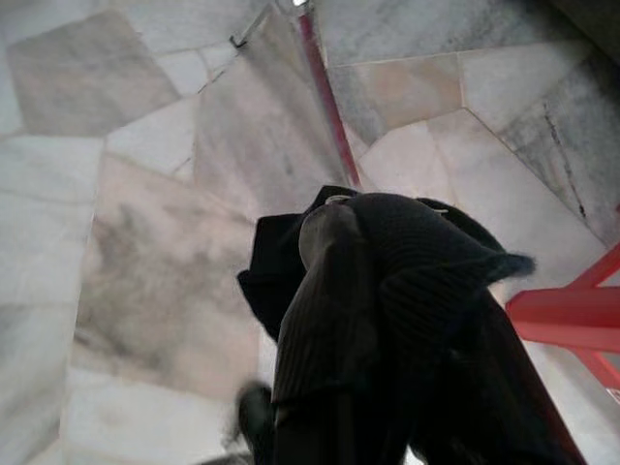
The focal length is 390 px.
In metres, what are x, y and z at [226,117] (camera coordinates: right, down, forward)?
(-0.162, -0.208, 0.745)

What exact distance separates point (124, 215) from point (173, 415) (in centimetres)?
35.1

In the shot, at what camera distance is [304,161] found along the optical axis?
72.5 centimetres

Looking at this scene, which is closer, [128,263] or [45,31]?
[128,263]

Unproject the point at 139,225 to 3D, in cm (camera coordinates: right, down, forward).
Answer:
(-30.7, -0.4, 70.1)

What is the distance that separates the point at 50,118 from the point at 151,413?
23.06 inches

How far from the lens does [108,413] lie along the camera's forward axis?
0.631 meters

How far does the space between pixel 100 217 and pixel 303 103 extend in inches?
16.86

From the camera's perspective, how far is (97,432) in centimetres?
62.5

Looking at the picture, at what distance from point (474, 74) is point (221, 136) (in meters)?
0.507

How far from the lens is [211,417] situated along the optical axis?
630 millimetres

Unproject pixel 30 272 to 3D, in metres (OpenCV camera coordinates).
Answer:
(-0.492, 0.079, 0.683)

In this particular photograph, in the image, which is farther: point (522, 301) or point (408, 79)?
point (408, 79)

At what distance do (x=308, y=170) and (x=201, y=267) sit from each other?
0.844 feet

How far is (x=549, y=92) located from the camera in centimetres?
76.7

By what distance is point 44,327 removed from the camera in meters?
0.661

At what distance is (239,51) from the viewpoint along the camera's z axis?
2.547 ft

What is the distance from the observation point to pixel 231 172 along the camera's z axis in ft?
2.365

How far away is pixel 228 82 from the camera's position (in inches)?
29.99

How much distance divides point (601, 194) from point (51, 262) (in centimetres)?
99.8

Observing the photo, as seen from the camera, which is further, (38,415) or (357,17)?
(357,17)
